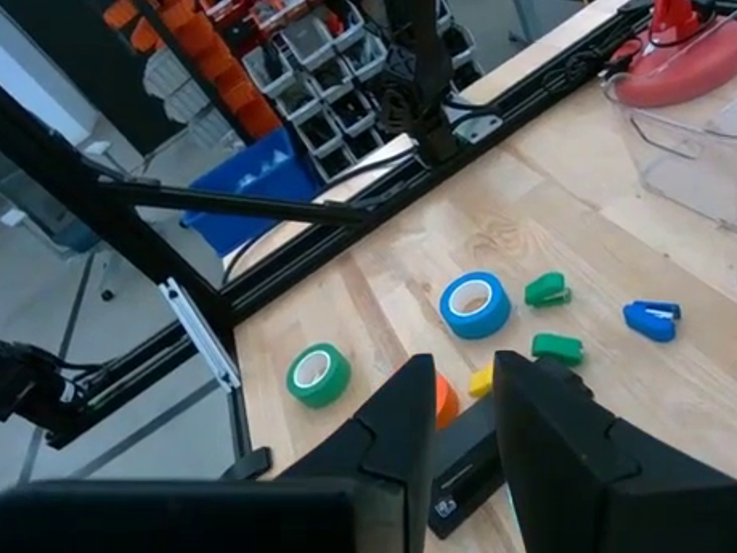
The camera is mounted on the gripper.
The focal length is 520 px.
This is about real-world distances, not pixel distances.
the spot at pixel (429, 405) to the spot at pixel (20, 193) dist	3467 millimetres
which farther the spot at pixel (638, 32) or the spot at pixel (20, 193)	The spot at pixel (20, 193)
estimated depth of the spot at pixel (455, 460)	343 millimetres
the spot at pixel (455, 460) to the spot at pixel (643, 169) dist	354 millimetres
